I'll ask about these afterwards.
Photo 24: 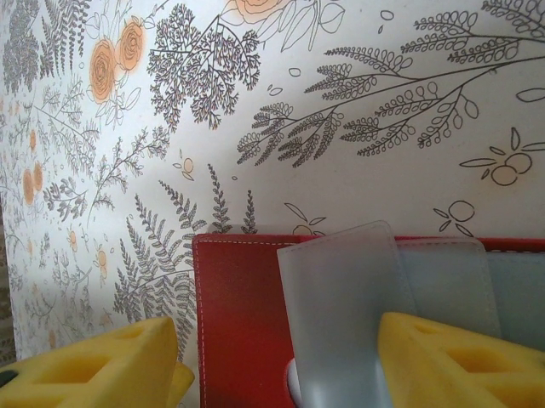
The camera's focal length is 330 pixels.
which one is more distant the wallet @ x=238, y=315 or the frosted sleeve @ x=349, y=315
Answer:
The wallet is deeper.
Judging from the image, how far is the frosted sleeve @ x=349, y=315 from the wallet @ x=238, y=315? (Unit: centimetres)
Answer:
Approximately 5.3 centimeters.
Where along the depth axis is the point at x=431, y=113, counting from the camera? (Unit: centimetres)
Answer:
The camera is 8.9 centimeters from the point at x=431, y=113.
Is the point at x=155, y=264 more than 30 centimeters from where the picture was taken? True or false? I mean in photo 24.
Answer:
False
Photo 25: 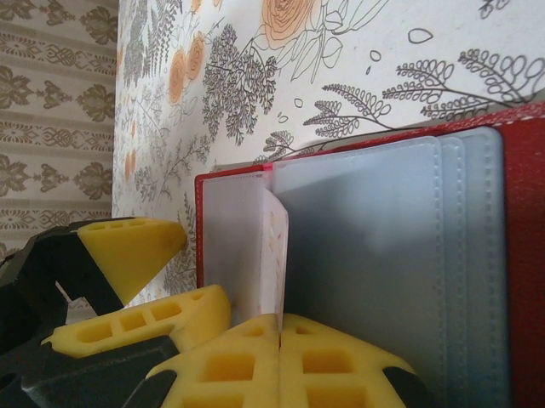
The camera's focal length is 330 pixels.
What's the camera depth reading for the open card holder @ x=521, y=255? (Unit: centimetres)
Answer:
Estimated at 5.8 centimeters.
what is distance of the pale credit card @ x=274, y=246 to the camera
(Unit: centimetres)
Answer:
10.6 centimeters or so.
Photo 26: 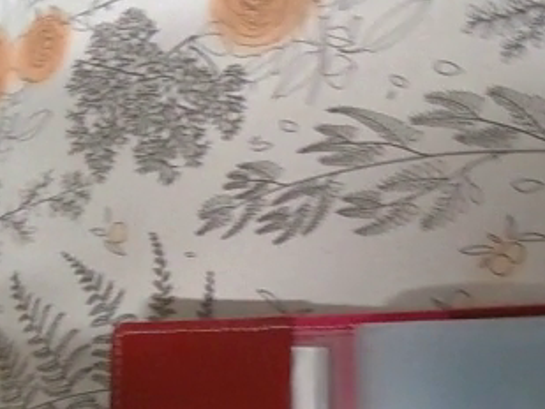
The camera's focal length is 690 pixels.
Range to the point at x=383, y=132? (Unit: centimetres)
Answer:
Approximately 17.9 centimeters.
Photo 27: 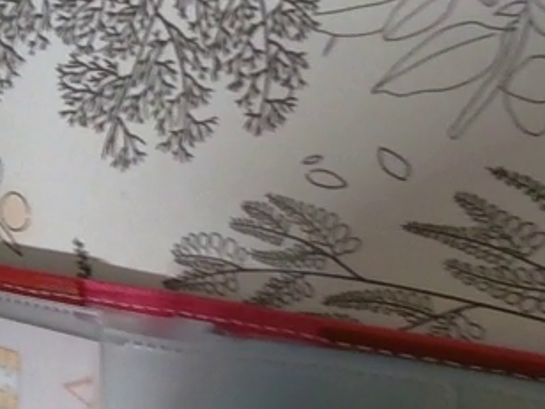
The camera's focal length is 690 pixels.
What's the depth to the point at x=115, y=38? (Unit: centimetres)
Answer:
It's roughly 11.6 centimeters from the lens.
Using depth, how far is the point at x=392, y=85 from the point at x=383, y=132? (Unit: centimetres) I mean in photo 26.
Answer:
Approximately 1.3 centimeters.
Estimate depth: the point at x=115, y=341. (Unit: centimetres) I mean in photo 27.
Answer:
Roughly 11.3 centimeters.
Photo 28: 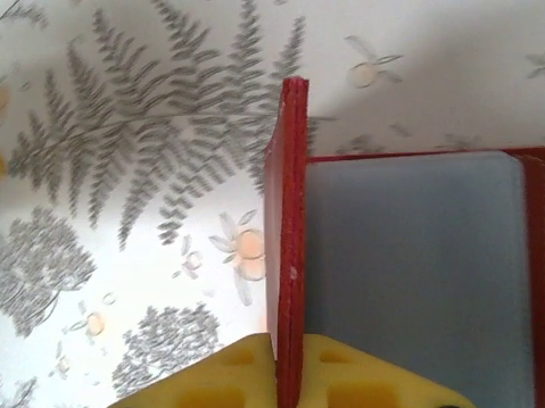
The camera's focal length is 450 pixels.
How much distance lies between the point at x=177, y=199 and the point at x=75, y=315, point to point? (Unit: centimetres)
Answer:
7.3 centimeters or so.
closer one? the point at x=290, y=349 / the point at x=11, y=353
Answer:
The point at x=290, y=349 is nearer the lens.
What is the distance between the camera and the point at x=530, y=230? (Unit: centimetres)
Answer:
I'd estimate 11.5 centimeters.
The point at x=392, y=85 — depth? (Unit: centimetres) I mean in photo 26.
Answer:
It's about 18.0 centimeters away.
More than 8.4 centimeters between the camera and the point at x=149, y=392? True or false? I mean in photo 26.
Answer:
True
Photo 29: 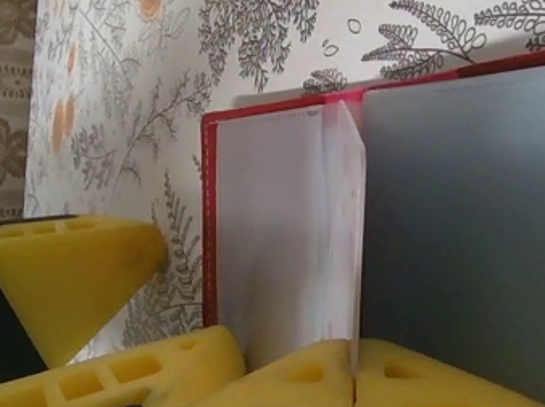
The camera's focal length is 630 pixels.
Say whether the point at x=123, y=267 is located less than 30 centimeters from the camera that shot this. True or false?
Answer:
True
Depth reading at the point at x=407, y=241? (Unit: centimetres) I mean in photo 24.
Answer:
The point at x=407, y=241 sits about 9.3 centimeters away.
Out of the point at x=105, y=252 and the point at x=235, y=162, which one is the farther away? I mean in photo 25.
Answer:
I'd go with the point at x=105, y=252.
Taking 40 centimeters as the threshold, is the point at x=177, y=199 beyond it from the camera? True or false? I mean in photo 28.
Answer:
False
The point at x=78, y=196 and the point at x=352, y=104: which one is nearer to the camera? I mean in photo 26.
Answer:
The point at x=352, y=104 is nearer the lens.
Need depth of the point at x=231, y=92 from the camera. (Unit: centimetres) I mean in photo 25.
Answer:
Maybe 16.5 centimeters.
